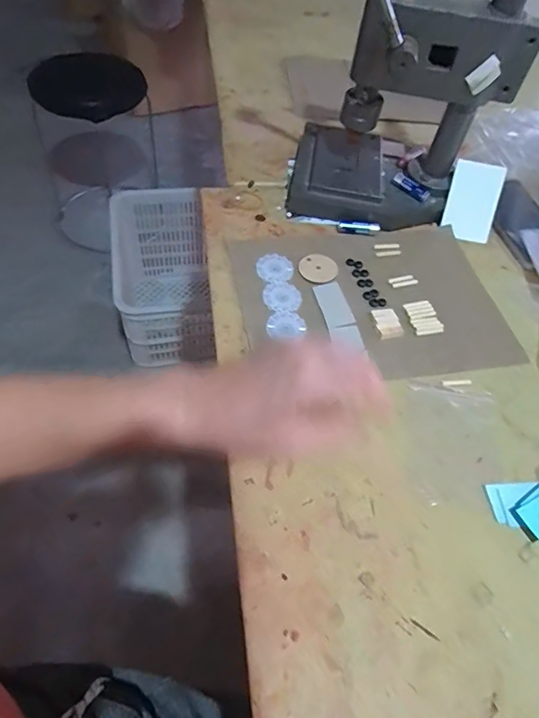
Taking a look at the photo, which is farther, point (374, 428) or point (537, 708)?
point (374, 428)

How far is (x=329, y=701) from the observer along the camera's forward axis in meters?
0.296

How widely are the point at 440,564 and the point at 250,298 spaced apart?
0.292 meters

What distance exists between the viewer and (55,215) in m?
1.620

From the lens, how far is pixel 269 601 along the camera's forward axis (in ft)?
1.065

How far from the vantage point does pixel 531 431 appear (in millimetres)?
432

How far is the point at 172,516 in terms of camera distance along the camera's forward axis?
106.2 centimetres

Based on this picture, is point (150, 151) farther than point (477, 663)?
Yes

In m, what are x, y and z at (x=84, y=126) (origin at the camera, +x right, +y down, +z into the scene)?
(-0.725, -0.909, 1.845)

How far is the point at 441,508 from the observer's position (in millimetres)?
378

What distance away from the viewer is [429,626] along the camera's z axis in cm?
33.0

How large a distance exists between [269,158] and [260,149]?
22mm

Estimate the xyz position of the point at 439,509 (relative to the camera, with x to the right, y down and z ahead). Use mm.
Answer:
(136, 121, 378)

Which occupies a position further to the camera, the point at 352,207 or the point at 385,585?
the point at 352,207

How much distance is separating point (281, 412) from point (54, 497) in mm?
920

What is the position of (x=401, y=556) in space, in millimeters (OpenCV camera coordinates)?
(99, 148, 353)

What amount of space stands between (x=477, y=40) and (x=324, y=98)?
0.328 meters

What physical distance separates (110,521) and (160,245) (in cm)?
77.9

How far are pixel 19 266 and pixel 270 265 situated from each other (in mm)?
1269

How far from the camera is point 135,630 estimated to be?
3.056 feet

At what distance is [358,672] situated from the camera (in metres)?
0.307

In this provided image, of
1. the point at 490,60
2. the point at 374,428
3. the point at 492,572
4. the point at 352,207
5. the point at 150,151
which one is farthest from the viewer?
the point at 150,151

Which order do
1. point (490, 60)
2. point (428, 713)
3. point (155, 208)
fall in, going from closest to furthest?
point (428, 713) < point (490, 60) < point (155, 208)
